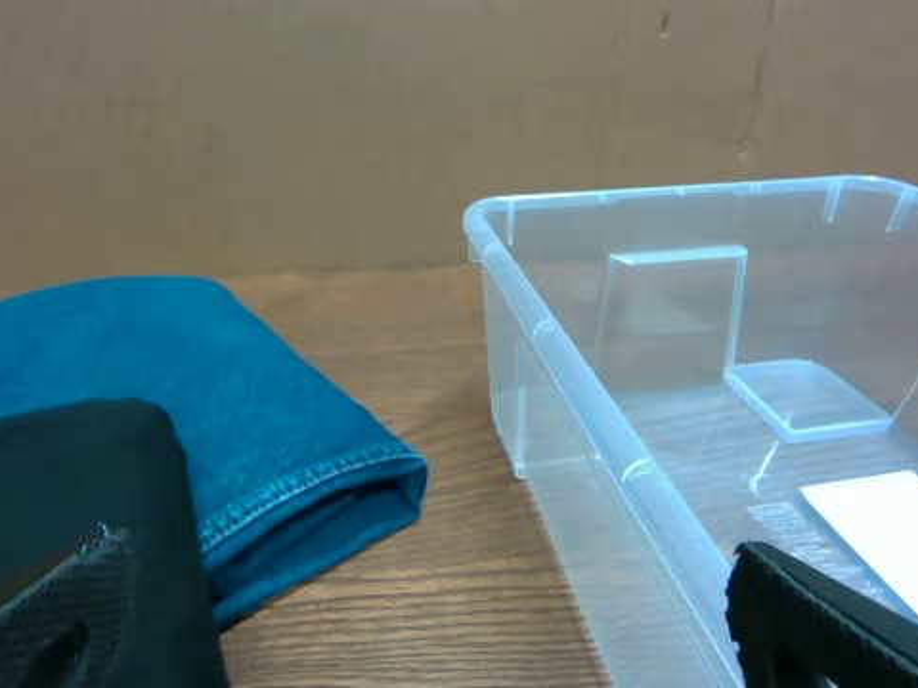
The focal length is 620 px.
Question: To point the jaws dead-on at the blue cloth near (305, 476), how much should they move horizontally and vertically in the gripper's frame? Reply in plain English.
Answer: Move the gripper 56 millimeters to the left and 105 millimeters down.

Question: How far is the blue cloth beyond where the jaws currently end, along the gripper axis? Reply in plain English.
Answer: 156 millimeters more.

